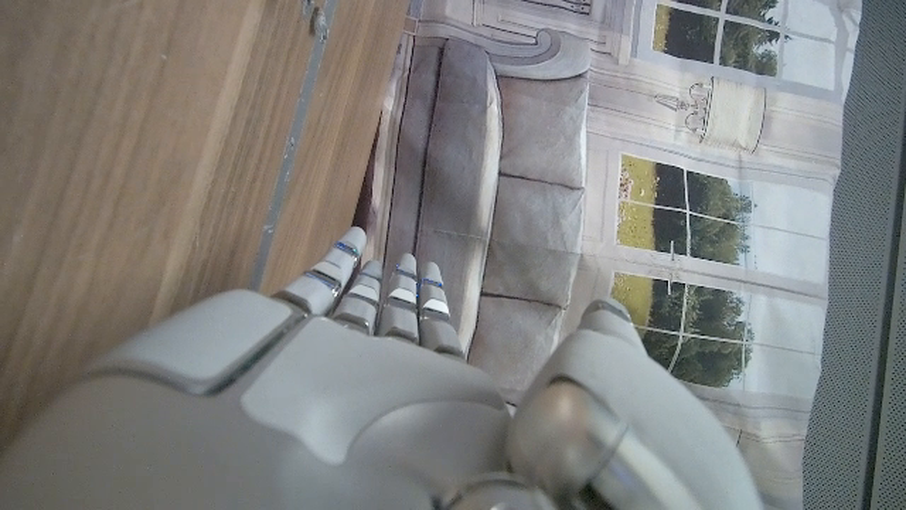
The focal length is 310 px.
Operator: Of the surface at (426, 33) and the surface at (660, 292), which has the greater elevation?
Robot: surface at (660, 292)
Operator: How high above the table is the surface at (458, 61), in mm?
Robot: 102
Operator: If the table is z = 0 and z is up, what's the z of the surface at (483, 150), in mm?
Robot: 176
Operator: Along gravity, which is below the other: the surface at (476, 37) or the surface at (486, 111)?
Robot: surface at (476, 37)
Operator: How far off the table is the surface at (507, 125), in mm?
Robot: 207
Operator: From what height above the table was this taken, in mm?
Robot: 114
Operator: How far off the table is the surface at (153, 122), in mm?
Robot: 0
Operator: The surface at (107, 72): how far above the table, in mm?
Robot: 0
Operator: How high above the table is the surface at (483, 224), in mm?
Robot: 206
